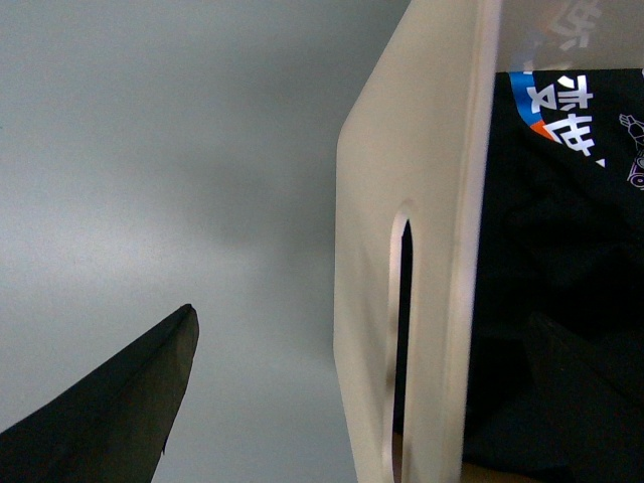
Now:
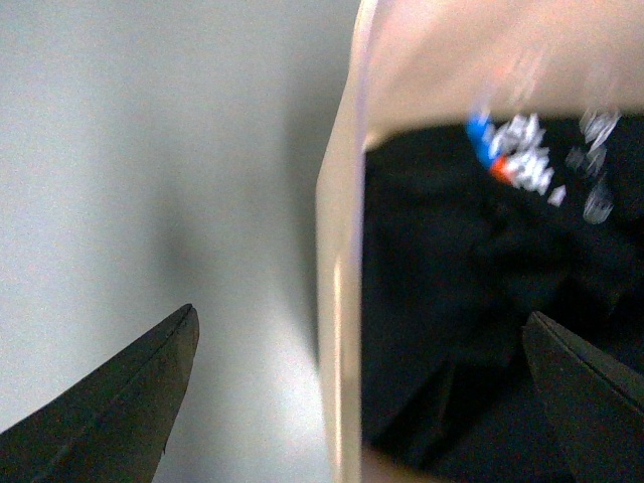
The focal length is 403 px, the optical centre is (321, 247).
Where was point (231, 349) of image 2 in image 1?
[241, 318]
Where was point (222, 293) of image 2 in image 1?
[232, 258]
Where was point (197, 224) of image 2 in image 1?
[206, 184]
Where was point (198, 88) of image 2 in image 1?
[208, 29]
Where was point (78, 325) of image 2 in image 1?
[78, 289]
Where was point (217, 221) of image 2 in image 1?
[228, 181]
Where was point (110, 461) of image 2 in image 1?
on the gripper
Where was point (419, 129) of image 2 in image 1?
hidden
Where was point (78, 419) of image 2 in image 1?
on the gripper
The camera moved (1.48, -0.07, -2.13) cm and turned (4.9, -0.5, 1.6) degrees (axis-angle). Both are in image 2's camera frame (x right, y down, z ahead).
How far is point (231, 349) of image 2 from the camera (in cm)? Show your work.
Same point in image 1: (241, 318)
Lens distortion: small
With the camera's turn undone = (241, 318) rotated by (-4.9, 0.5, -1.6) degrees = (246, 356)
Shift in x = 246 - 231 = 15 px
Pixels from centre = 246 - 321 = -75 px
Depth = (focal length * move right - pixels from centre * move ahead) / shift = (403 * 1.48 - (-75) * (-2.13)) / 15 = (596.44 - 159.75) / 15 = 436.69 / 15 = 29.1 cm
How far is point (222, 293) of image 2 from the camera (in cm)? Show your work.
Same point in image 1: (232, 258)
Lens distortion: small
With the camera's turn undone = (232, 258) rotated by (-4.9, 0.5, -1.6) degrees = (236, 295)
Shift in x = 236 - 222 = 14 px
Pixels from centre = 236 - 321 = -85 px
Depth = (focal length * move right - pixels from centre * move ahead) / shift = (403 * 1.48 - (-85) * (-2.13)) / 14 = (596.44 - 181.05) / 14 = 415.39 / 14 = 29.7 cm
